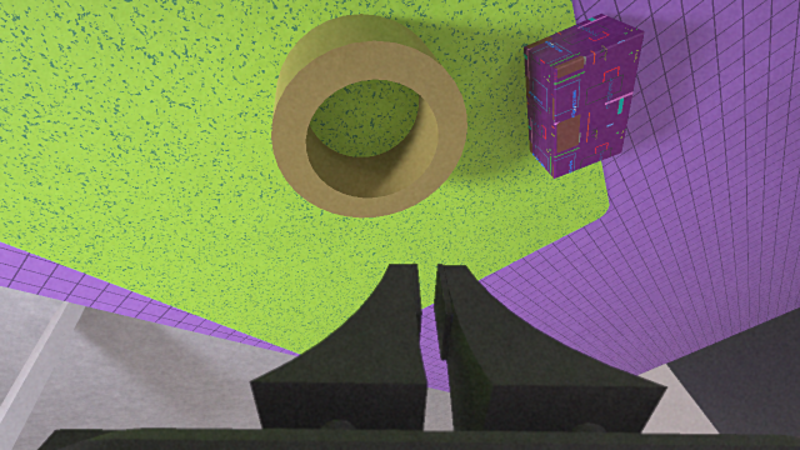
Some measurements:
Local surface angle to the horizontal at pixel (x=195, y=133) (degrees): 0
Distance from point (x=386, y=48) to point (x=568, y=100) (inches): 4.7
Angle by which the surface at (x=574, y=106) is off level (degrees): 0
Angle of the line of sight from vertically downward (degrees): 46
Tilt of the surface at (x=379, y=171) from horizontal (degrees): 90
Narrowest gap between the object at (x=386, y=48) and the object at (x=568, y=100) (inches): 2.2
